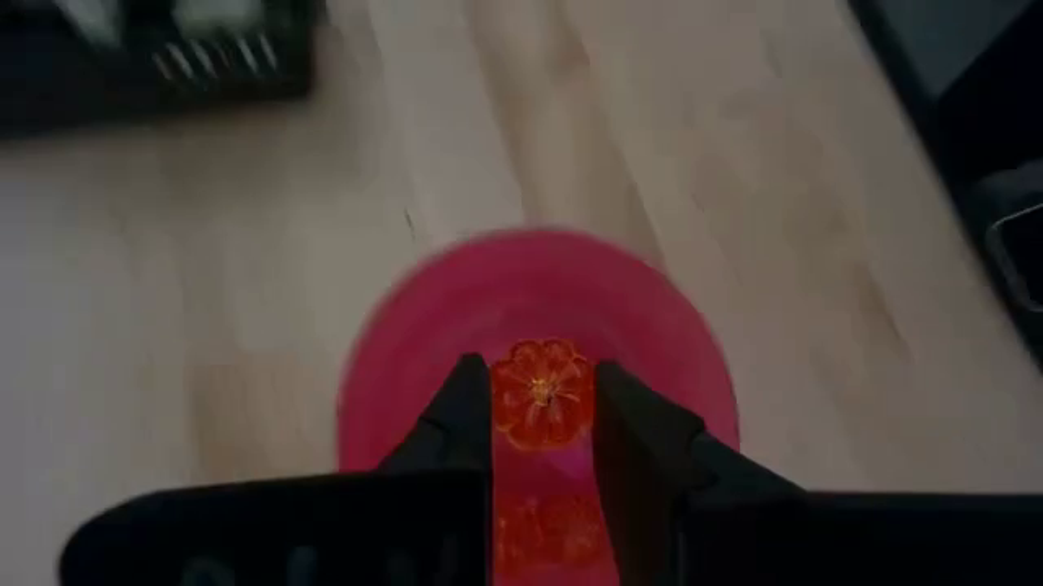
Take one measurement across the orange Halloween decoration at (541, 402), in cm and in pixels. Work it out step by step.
Physical size ≈ 2.2 cm
Opposite edges: (541, 341), (541, 448)
Apparent size = 448 - 341 = 107 px
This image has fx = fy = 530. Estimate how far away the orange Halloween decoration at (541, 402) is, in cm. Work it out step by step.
Depth = focal length * physical size / apparent size = 530 * 2.2 / 107 = 10.9 cm
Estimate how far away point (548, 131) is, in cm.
23.7
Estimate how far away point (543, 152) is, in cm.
23.3
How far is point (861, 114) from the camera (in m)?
0.261
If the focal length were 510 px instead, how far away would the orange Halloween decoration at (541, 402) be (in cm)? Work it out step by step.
Depth = focal length * physical size / apparent size = 510 * 2.2 / 107 = 10.5 cm
